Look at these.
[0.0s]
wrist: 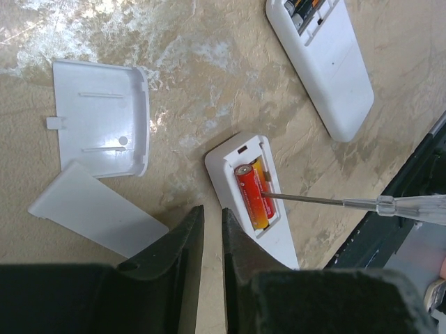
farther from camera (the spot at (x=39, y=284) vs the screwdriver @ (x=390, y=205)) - The screwdriver @ (x=390, y=205).
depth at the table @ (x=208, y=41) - 14.3 cm.
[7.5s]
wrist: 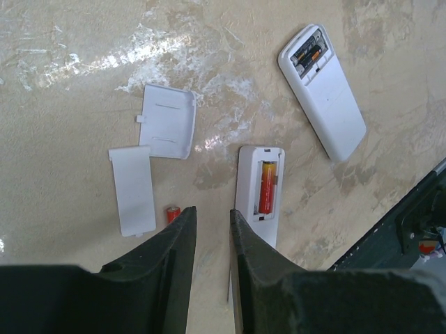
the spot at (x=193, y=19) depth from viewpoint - 19.0 cm.
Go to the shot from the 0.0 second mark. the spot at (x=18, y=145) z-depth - 10.2 cm.
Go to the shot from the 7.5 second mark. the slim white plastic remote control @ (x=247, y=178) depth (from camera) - 21.7 cm.
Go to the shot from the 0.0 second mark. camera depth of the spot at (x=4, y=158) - 10.0 cm.
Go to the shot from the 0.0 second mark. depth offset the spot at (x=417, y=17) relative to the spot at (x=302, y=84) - 9.6 cm.
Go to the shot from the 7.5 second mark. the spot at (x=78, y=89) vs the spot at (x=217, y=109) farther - The spot at (x=217, y=109).
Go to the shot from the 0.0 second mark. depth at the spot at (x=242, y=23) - 15.3 cm.
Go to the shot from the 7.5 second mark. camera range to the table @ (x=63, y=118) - 15.8 cm.
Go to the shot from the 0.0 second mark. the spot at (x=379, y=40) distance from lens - 25.3 cm.
